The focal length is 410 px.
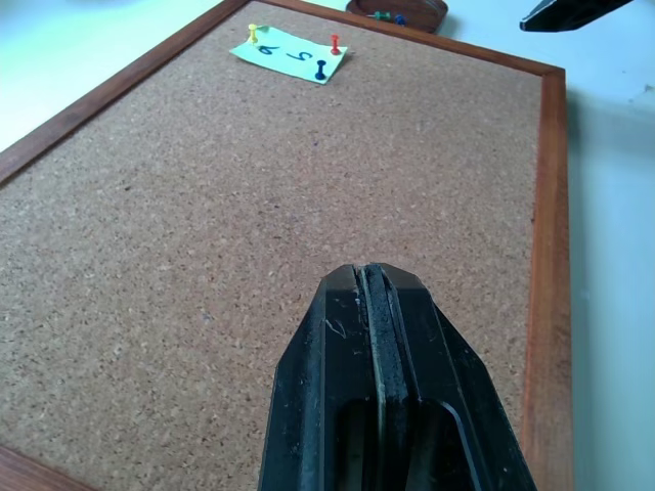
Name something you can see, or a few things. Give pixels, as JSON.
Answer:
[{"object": "tray", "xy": [398, 8]}]

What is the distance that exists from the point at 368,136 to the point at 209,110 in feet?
0.34

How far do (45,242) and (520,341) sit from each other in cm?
21.4

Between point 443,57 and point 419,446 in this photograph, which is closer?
point 419,446

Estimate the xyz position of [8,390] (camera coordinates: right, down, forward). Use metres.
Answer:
(-0.113, 0.051, 0.141)

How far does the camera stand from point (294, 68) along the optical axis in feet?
0.96

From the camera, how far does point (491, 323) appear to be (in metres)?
0.17

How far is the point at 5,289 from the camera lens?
165 mm

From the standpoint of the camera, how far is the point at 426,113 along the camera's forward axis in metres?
0.28

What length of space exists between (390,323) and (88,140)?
0.23 meters

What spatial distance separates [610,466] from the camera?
141 mm

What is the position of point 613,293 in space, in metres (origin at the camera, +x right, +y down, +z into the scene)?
(0.134, 0.022, 0.187)

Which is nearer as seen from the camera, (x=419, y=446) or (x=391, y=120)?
(x=419, y=446)

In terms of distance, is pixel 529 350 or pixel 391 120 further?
pixel 391 120

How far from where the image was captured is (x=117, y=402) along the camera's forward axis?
0.14m

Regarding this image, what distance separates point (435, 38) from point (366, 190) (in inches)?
7.53

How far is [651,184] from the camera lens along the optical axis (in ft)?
0.78

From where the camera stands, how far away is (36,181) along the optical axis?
205mm
